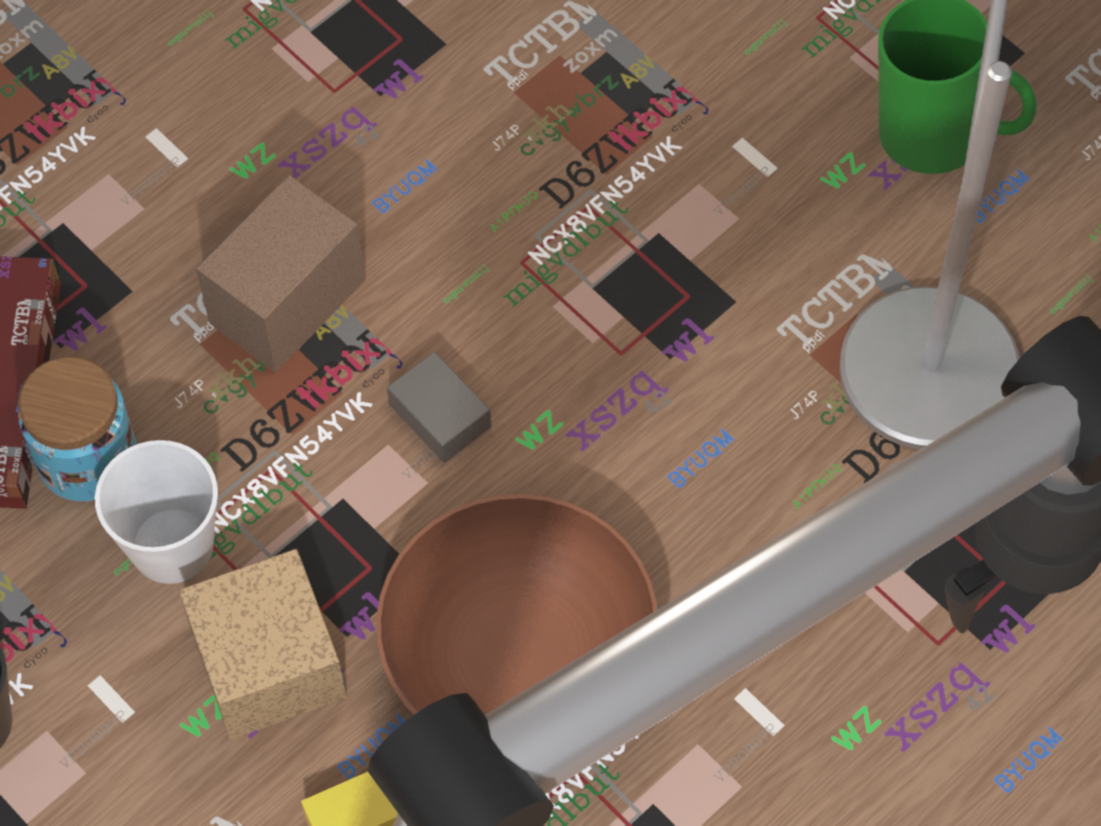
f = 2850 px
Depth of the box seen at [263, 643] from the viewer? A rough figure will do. Around 1.9 metres.
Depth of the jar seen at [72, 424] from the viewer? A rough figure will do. Around 1.9 metres.
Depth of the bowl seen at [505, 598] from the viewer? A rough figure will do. Around 2.0 metres.
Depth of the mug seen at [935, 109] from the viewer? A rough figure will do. Around 2.0 metres.
